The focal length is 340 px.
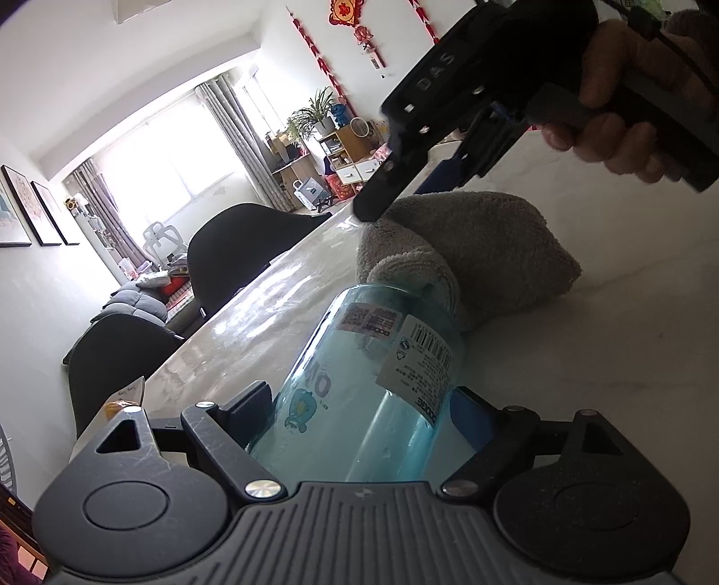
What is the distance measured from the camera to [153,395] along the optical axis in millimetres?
324

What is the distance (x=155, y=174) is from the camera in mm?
3591

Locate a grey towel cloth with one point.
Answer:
(485, 252)

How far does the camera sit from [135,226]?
11.781 ft

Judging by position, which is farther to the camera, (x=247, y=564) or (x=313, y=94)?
(x=313, y=94)

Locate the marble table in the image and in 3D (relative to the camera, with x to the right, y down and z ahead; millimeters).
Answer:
[584,359], at (106, 25, 138)

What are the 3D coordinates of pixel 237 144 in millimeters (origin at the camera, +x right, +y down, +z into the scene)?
(-1828, -2329, 4078)

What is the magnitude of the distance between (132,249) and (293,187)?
7.862 feet

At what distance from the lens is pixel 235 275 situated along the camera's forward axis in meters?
1.050

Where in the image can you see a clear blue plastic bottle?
(360, 405)

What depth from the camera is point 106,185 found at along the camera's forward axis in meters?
3.208

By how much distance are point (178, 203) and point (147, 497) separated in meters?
4.830

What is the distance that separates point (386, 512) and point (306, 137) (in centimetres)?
412.3

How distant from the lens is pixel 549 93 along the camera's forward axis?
0.126 meters

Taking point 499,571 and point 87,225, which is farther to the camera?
point 87,225

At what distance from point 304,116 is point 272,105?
0.905 metres

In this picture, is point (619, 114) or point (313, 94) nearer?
point (619, 114)

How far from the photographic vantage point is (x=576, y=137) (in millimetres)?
134

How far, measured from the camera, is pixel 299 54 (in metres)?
2.762

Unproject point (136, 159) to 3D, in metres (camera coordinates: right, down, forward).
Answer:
(-3.082, -2.000, 3.366)
